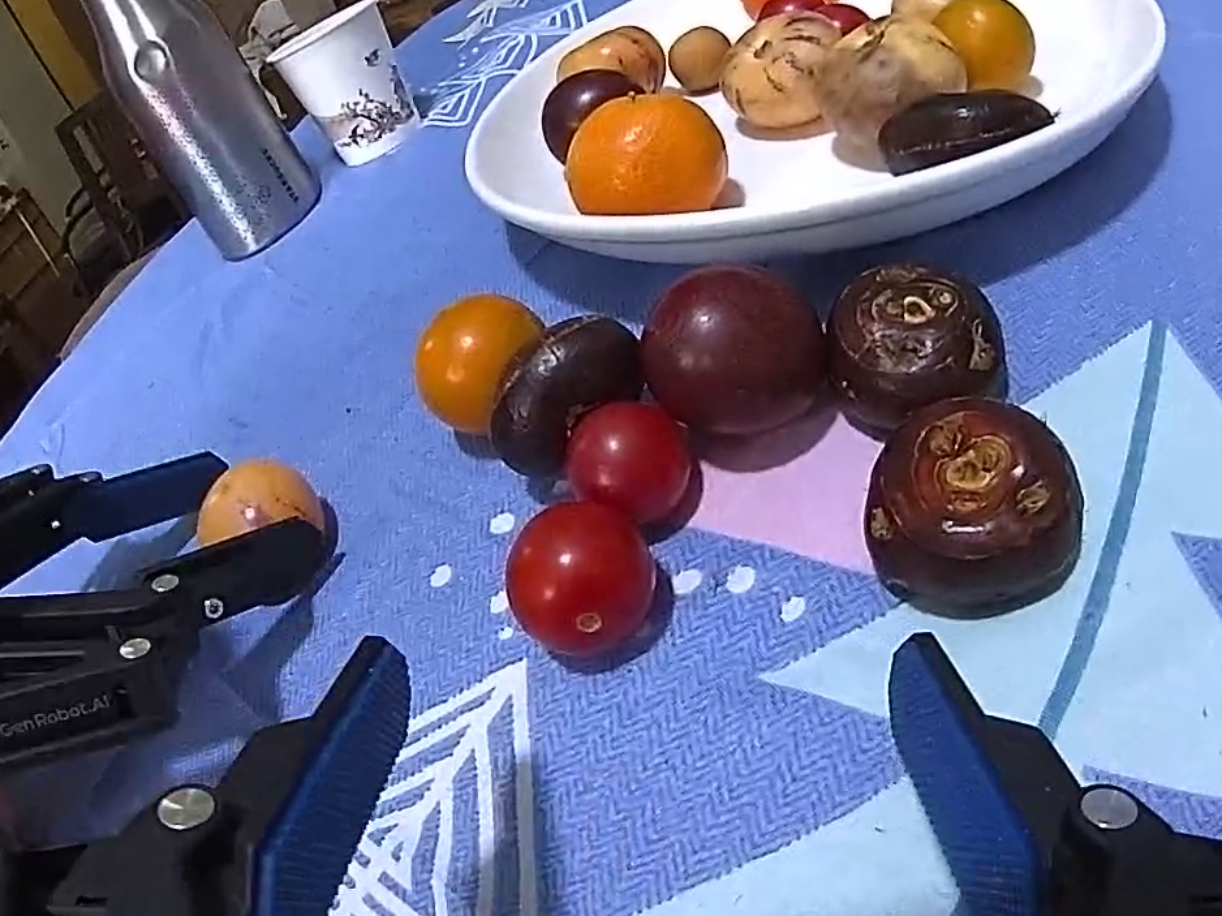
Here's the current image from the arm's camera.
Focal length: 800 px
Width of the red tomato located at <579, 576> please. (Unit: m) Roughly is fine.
0.03 m

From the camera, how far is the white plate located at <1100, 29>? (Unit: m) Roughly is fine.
0.22 m

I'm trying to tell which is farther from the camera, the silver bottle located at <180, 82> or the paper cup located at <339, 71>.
the paper cup

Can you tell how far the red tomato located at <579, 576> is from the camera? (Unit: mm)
149 mm

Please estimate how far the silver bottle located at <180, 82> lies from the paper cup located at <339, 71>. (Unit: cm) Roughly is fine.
9 cm

